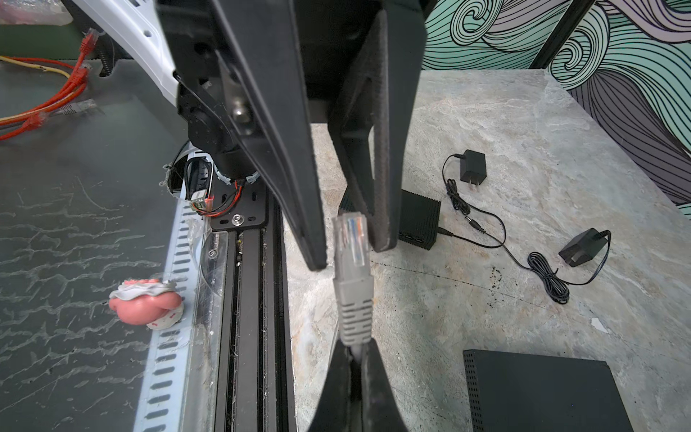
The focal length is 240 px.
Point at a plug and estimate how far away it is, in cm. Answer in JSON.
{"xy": [473, 165], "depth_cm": 40.8}
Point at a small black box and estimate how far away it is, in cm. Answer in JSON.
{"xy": [418, 224], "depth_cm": 33.8}
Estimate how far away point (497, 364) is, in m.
0.263
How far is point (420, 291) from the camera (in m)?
0.318
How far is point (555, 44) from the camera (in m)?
0.640
